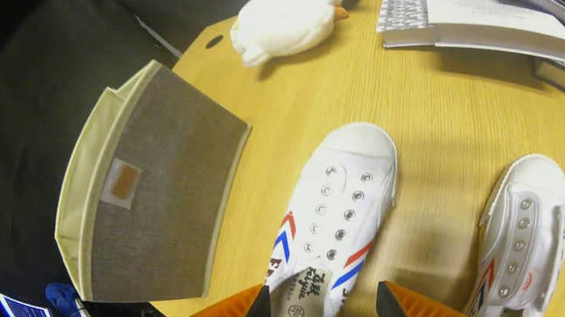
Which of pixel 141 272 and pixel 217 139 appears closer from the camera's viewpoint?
pixel 141 272

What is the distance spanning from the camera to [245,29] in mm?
317

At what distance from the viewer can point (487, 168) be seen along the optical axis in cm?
17.4

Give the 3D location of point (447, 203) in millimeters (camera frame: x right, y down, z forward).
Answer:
(148, 43, 183)

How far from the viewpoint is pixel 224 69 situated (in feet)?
1.515

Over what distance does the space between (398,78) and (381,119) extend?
7.3 cm

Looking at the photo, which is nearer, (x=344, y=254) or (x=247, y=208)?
(x=344, y=254)

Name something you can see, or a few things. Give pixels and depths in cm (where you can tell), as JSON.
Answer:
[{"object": "shoes", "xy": [333, 225]}, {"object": "wooden table", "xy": [435, 113], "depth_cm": 22.3}]

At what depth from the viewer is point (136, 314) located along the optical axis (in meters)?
0.786

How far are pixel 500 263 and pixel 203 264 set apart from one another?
1.021 ft

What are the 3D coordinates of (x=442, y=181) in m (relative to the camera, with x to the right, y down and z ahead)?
(0.147, 0.021, 0.193)

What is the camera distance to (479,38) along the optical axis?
0.155 meters

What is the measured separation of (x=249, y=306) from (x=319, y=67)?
1.102 ft

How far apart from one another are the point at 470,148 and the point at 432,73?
12.1 cm

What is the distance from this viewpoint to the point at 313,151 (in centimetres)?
27.6

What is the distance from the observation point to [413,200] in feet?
0.659

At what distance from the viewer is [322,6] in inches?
10.73
